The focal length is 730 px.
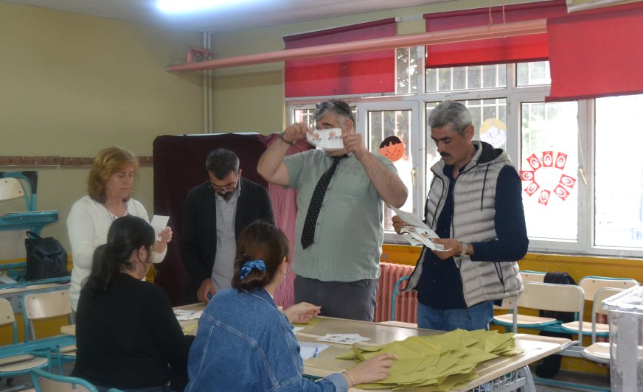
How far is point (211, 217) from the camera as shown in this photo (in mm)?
3830

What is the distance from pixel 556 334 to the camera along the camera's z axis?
5.41 metres

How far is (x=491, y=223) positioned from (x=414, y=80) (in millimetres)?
3533

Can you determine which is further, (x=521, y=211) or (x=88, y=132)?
(x=88, y=132)

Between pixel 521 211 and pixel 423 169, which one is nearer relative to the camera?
pixel 521 211

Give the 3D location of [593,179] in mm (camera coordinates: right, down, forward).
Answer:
(2032, -124, 5515)

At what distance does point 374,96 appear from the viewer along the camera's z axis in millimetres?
6404

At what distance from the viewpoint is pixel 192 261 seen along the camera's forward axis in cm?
385

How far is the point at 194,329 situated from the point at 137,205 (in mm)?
887

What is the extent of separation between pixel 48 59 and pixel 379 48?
9.28 feet

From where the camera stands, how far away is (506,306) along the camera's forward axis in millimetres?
5051

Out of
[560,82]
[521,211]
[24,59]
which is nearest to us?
[521,211]

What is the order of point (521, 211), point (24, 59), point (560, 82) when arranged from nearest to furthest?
point (521, 211), point (560, 82), point (24, 59)

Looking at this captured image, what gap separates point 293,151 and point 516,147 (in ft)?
5.75

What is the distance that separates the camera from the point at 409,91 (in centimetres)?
625

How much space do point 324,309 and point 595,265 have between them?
2.97 m

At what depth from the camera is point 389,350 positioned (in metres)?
2.42

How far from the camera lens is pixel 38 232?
564cm

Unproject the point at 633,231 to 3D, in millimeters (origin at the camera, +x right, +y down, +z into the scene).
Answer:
(2286, 257, 5420)

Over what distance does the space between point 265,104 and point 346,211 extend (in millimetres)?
4121

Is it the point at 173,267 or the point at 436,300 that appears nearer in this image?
the point at 436,300

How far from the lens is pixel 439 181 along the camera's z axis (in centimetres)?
302

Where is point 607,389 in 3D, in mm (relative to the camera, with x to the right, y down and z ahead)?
(1903, 1290, 4919)
